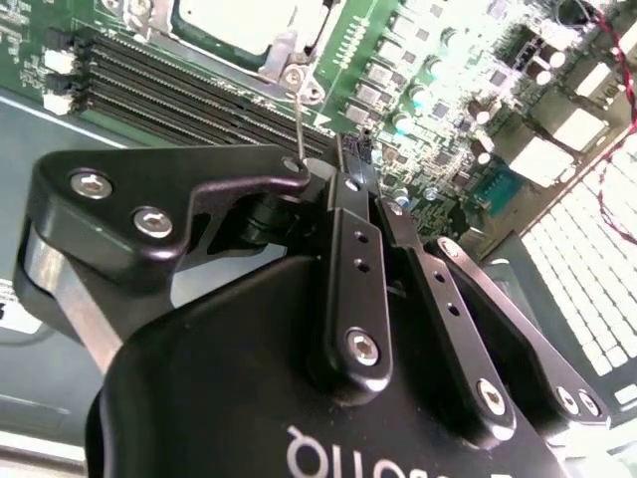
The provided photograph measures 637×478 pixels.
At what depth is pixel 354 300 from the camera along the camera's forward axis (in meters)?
0.080

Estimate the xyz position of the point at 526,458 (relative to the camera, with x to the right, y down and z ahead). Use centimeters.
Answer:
(4.1, 4.3, 7.5)

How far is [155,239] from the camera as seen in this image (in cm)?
7.2

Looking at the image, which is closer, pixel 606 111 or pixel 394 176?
pixel 606 111

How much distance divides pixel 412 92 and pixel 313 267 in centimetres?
12.4

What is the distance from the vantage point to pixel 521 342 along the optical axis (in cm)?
10.2

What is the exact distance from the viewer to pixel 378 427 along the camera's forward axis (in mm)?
66

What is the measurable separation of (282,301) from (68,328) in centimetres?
4.5

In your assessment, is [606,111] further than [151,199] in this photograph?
Yes

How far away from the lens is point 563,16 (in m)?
0.157

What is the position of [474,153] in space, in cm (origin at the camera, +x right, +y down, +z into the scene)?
(8.0, -4.2, 19.9)

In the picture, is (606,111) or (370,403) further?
(606,111)

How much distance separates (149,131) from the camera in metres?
0.201

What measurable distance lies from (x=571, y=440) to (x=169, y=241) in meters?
0.097

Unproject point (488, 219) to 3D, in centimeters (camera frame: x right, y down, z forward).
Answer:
(9.4, -1.0, 21.6)

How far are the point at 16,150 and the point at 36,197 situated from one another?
145 mm

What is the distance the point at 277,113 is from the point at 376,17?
62 millimetres

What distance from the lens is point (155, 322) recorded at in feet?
0.214

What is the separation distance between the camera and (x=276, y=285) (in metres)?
0.083

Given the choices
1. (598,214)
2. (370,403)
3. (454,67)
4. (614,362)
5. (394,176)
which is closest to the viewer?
(370,403)

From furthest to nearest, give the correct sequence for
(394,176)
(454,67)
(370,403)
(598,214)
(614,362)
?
(394,176), (454,67), (598,214), (614,362), (370,403)

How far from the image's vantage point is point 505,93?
0.184 meters

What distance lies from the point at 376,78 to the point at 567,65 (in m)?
0.086
